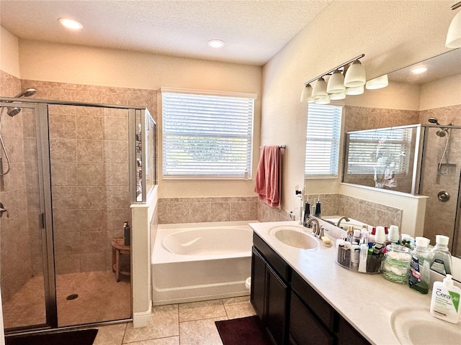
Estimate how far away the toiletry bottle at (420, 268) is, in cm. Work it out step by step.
Edges: (423, 237), (417, 291)
Physical size ≈ 26.5 cm
Size in pixels = √((423 − 417)² + (291 − 237)²) = 54 px
Focal length ≈ 230 px
Depth = focal length × physical size / size in pixels = 230 × 26.5 / 54 = 112.9 cm
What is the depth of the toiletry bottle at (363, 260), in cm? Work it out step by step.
Edges: (364, 244), (361, 272)
Physical size ≈ 15.8 cm
Size in pixels = √((364 − 361)² + (272 − 244)²) = 28 px
Depth = focal length × physical size / size in pixels = 230 × 15.8 / 28 = 129.8 cm
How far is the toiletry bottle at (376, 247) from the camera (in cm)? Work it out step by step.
Edges: (380, 226), (370, 273)
Physical size ≈ 26.3 cm
Size in pixels = √((380 − 370)² + (273 − 226)²) = 48 px
Depth = focal length × physical size / size in pixels = 230 × 26.3 / 48 = 126.0 cm
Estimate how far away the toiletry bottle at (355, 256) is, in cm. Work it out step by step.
Edges: (355, 244), (354, 270)
Physical size ≈ 14.4 cm
Size in pixels = √((355 − 354)² + (270 − 244)²) = 26 px
Depth = focal length × physical size / size in pixels = 230 × 14.4 / 26 = 127.4 cm
